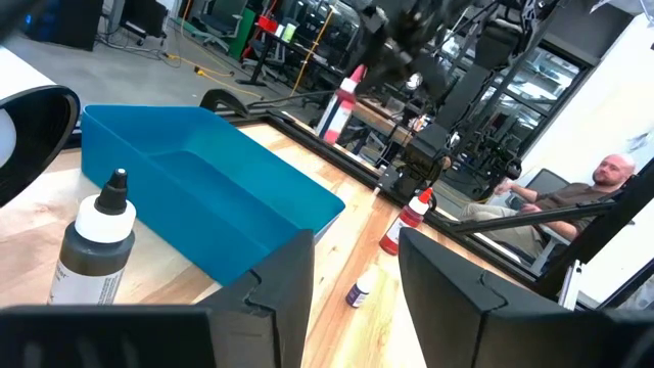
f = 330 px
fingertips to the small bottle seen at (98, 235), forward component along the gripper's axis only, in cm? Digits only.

6.0

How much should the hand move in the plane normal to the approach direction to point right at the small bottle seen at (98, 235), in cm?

left: 13.4; down: 2.9

